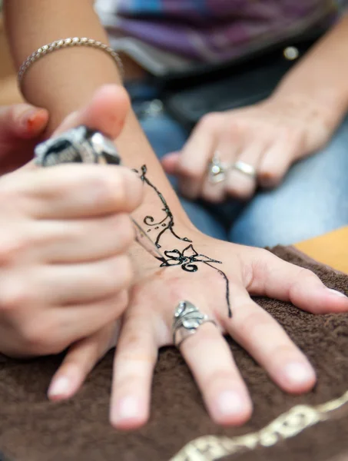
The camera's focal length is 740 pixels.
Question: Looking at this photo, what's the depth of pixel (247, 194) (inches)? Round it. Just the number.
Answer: 21

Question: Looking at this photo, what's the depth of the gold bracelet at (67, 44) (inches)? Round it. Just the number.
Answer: 19

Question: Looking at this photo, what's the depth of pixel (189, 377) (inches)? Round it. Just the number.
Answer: 14

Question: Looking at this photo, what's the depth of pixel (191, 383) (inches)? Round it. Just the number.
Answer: 13

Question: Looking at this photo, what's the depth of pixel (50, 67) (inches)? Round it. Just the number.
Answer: 20

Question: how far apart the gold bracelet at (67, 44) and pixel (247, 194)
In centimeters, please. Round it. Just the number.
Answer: 16

